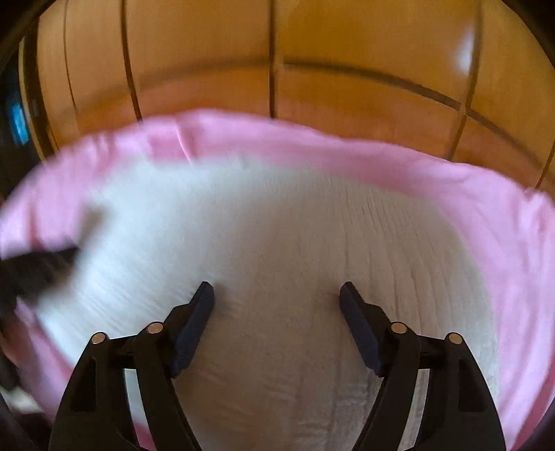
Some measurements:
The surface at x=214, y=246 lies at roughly 137 millimetres from the camera.
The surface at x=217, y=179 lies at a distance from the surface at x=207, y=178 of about 10 millimetres.
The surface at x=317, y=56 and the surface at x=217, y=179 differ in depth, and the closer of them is the surface at x=217, y=179.
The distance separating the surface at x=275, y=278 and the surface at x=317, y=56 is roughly 375 millimetres.
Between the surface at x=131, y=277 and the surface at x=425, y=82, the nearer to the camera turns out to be the surface at x=131, y=277.
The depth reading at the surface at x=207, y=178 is 193 millimetres.
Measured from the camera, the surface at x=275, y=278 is 125 millimetres away.
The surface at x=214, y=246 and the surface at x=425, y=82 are 427 millimetres apart.
